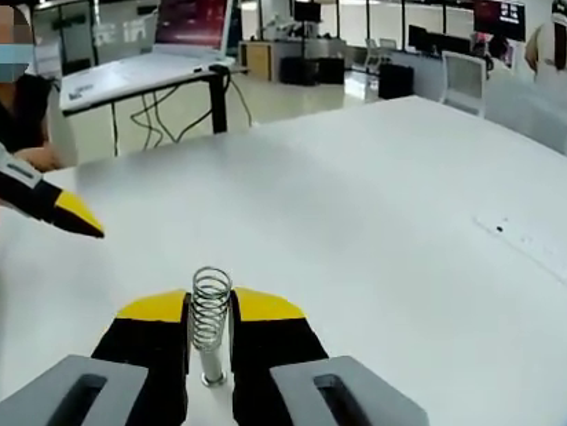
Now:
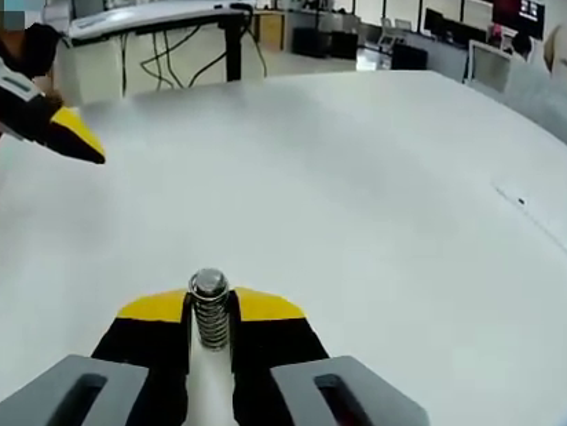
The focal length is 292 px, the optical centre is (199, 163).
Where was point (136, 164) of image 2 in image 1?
[129, 229]
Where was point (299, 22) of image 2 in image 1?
[285, 52]
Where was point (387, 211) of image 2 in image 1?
[357, 261]
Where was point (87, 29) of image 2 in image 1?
[77, 100]
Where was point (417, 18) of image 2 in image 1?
[401, 35]
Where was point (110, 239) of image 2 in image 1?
[110, 302]
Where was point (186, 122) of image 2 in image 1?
[173, 182]
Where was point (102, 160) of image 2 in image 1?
[102, 235]
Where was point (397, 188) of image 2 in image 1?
[369, 236]
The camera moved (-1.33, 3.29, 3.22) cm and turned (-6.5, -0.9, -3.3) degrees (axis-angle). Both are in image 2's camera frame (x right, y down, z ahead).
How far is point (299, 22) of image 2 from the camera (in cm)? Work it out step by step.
Match in image 1: (285, 52)
Lens distortion: too large to triangulate
Depth ≈ 431.4 cm
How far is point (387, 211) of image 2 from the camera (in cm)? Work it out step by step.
Match in image 1: (357, 261)
Lens distortion: too large to triangulate
Depth ≈ 21.3 cm
